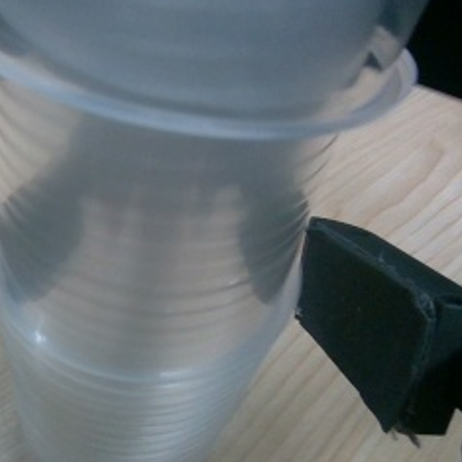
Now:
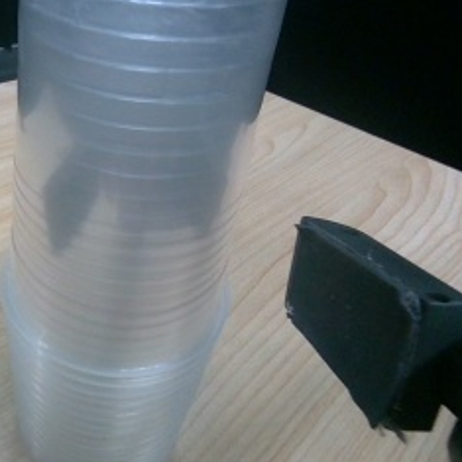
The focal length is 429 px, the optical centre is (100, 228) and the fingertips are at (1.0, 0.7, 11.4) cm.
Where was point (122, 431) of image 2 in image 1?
[146, 441]
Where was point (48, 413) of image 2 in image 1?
[50, 420]
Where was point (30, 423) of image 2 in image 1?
[33, 427]
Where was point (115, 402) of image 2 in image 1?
[135, 408]
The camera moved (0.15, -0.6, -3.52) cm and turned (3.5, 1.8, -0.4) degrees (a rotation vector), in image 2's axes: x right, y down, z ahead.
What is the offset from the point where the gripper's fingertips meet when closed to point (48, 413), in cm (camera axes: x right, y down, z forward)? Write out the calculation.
Same point in image 1: (50, 420)
Lens distortion: small
Corrected for the turn = (50, 420) rotated by (-3.5, -1.8, 0.4) degrees = (33, 453)
Parallax in y = 453 - 413 = 40 px
Pixels from centre = 453 - 228 = 225 px
Depth = (focal length · move down - pixels from centre · move ahead) / parallax = (429 · (-0.6) - 225 · (-3.52)) / 40 = (-257.4 - (-792)) / 40 = 534.6 / 40 = 13.4 cm
Right of the camera = (x - centre x) · depth / focal length = (48 - 100) · 13.4 / 429 = -1.6 cm
Down from the camera = (y - centre y) · depth / focal length = (413 - 228) · 13.4 / 429 = 5.8 cm
From the fingertips = (right, down, depth) - fingertips = (-1.6, 5.8, 13.4) - (1.0, 0.7, 11.4) = (-2.6, 5.1, 2.0) cm
Between the fingers? no
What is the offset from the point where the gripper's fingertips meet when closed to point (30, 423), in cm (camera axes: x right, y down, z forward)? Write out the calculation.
Same point in image 1: (33, 427)
Lens distortion: small
Corrected for the turn = (33, 427) rotated by (-3.5, -1.8, 0.4) degrees = (15, 461)
Parallax in y = 461 - 423 = 38 px
Pixels from centre = 461 - 228 = 233 px
Depth = (focal length · move down - pixels from centre · move ahead) / parallax = (429 · (-0.6) - 233 · (-3.52)) / 38 = (-257.4 - (-820.16)) / 38 = 562.76 / 38 = 14.8 cm
Right of the camera = (x - centre x) · depth / focal length = (30 - 100) · 14.8 / 429 = -2.4 cm
Down from the camera = (y - centre y) · depth / focal length = (423 - 228) · 14.8 / 429 = 6.7 cm
From the fingertips = (right, down, depth) - fingertips = (-2.4, 6.7, 14.8) - (1.0, 0.7, 11.4) = (-3.4, 6.0, 3.4) cm
Between the fingers? no
